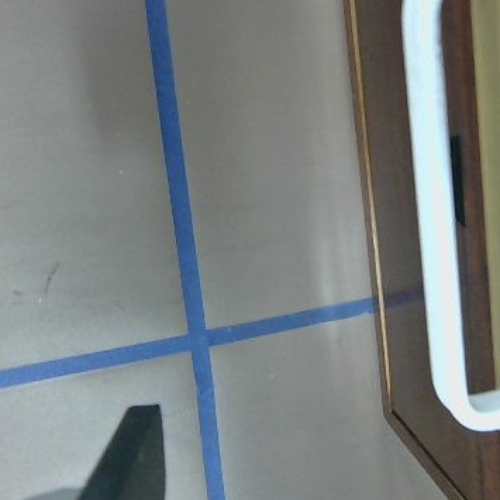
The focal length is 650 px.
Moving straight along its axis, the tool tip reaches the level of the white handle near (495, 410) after 68 mm.
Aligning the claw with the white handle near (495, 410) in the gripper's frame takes 54 mm right and 32 mm down.
